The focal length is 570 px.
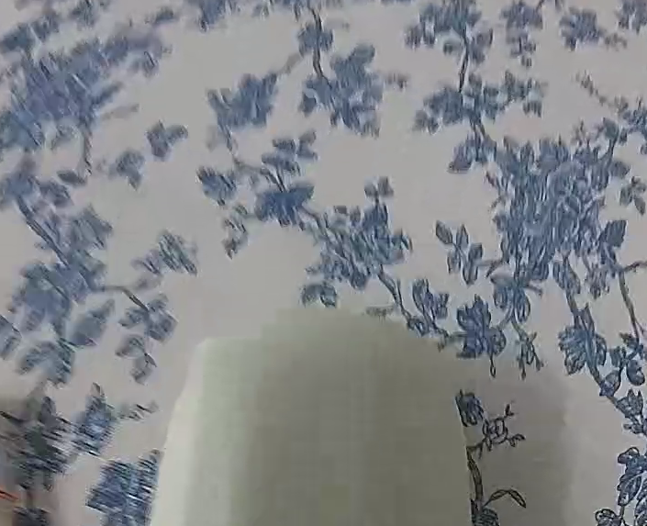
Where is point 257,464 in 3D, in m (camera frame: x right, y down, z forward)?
(-0.014, 0.044, 0.117)

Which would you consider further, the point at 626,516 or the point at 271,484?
the point at 626,516

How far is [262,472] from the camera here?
0.380 ft

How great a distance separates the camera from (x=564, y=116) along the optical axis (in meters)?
0.252

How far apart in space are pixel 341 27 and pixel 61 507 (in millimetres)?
249

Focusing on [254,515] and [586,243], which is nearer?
[254,515]

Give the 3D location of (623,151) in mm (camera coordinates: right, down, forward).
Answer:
(144, -63, 245)

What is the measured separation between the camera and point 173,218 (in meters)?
0.209

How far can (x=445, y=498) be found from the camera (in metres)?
0.124

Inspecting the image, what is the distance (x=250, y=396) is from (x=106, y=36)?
0.229m

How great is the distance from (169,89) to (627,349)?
22.0 cm

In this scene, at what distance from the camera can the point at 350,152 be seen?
229 millimetres

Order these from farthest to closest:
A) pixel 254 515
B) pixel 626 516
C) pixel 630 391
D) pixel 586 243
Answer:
1. pixel 586 243
2. pixel 630 391
3. pixel 626 516
4. pixel 254 515

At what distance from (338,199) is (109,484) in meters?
0.131

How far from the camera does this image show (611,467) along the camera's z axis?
0.170 meters

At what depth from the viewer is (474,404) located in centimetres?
17.9

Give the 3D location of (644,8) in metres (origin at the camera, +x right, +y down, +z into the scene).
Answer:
(0.222, -0.195, 0.325)

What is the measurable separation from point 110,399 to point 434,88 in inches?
7.55

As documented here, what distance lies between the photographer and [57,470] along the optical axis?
16.1 cm

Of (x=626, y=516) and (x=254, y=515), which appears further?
(x=626, y=516)

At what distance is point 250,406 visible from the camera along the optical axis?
0.127 m

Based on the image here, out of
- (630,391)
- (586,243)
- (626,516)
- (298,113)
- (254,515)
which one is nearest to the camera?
(254,515)
